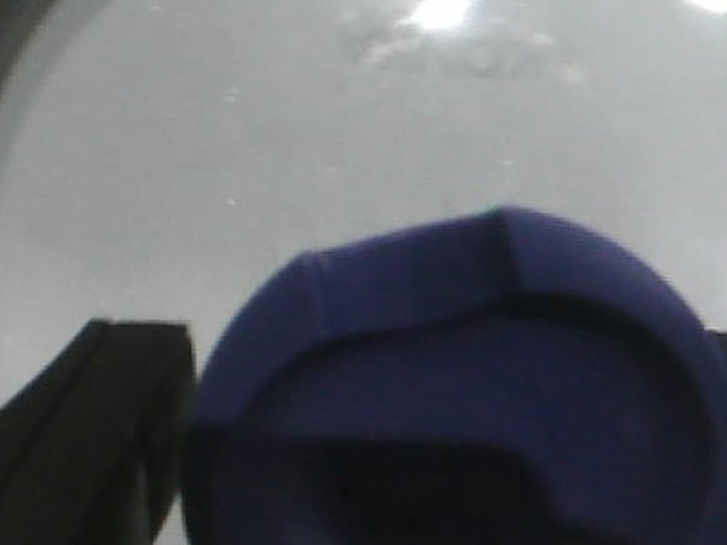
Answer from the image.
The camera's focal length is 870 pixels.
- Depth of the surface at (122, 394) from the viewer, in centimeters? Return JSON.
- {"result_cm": 9.4}
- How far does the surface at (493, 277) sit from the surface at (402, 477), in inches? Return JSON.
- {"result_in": 0.8}
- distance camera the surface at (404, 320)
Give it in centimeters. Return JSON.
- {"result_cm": 8.6}
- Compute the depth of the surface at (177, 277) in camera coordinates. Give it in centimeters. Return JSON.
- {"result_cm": 15.6}
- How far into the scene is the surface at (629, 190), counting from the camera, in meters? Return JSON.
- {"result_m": 0.148}
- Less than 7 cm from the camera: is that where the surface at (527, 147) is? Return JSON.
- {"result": false}
